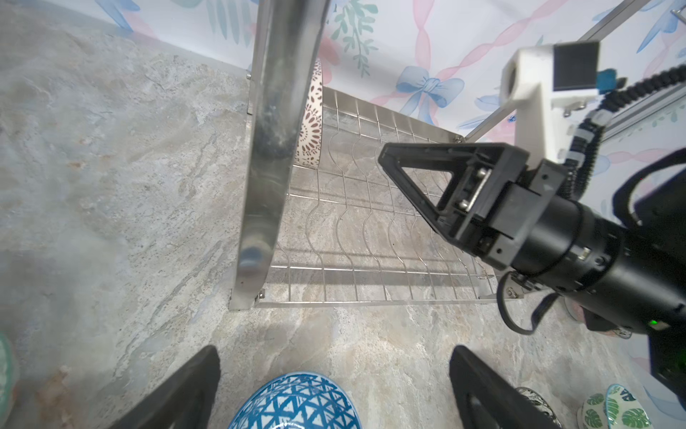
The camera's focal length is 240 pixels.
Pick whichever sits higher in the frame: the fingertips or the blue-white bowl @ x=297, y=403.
the fingertips

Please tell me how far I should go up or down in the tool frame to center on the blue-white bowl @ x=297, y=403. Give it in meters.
0.162 down

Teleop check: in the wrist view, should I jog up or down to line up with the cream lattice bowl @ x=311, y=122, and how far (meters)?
0.061 up

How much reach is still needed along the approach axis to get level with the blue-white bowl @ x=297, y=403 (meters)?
0.072

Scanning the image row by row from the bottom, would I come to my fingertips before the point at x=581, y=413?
no

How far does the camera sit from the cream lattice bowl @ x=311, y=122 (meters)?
0.243

